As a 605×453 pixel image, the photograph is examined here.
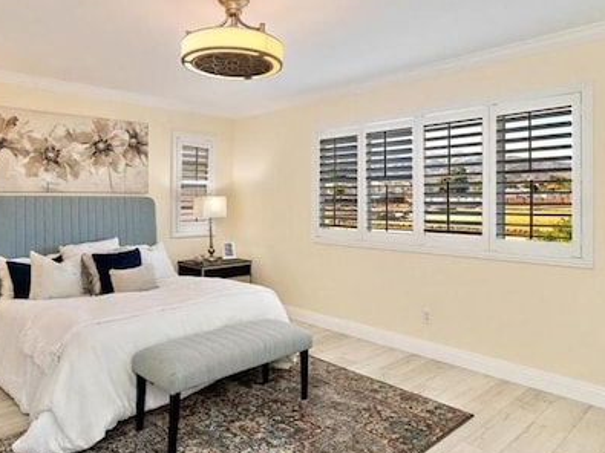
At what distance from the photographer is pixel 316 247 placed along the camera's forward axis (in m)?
5.05

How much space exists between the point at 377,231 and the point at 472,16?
7.13ft

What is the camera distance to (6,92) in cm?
397

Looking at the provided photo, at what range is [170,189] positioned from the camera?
5.24 metres

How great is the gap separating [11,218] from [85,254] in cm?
81

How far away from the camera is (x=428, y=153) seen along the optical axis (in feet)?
13.4

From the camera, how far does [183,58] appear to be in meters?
2.36

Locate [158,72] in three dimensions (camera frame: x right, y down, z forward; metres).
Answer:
(-1.32, -1.41, 4.00)

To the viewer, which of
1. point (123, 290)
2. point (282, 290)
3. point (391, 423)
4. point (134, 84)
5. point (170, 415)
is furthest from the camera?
point (282, 290)

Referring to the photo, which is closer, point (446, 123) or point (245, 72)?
point (245, 72)

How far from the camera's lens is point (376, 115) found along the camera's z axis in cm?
443

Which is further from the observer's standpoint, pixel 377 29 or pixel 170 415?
pixel 377 29

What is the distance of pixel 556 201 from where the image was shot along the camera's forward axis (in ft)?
11.1

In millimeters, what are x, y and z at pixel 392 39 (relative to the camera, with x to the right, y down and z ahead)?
(648, -1363, 3258)

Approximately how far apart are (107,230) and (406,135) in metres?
3.09

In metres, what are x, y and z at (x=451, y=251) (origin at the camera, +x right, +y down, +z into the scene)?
(1.24, 0.20, 3.97)

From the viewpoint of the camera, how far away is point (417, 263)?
13.8ft

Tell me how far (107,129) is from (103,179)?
21.2 inches

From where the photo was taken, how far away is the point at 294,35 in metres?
3.11

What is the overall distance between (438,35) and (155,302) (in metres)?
2.77

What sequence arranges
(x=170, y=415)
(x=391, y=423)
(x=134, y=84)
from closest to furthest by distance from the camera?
(x=170, y=415)
(x=391, y=423)
(x=134, y=84)

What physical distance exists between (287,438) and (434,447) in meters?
0.82

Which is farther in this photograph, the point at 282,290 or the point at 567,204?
the point at 282,290
